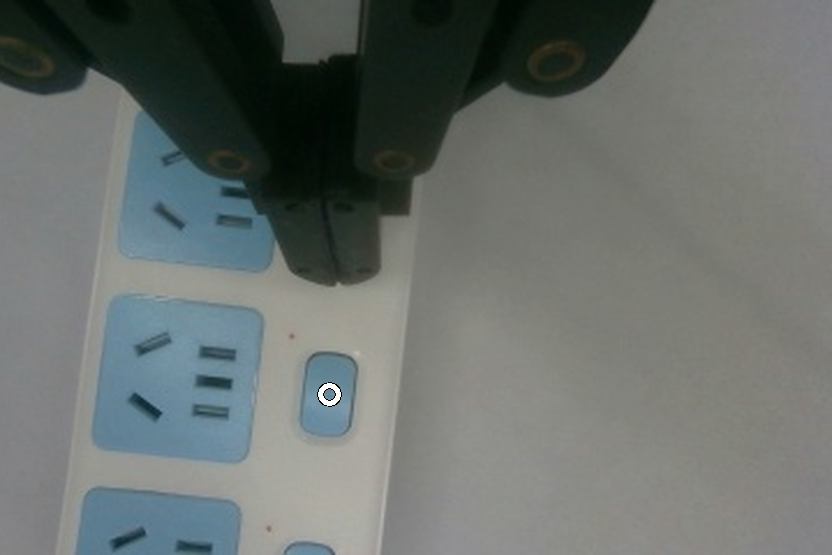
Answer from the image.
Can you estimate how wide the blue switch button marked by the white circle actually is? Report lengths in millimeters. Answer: Approximately 11 mm.
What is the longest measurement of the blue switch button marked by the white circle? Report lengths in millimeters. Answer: That's around 18 mm.
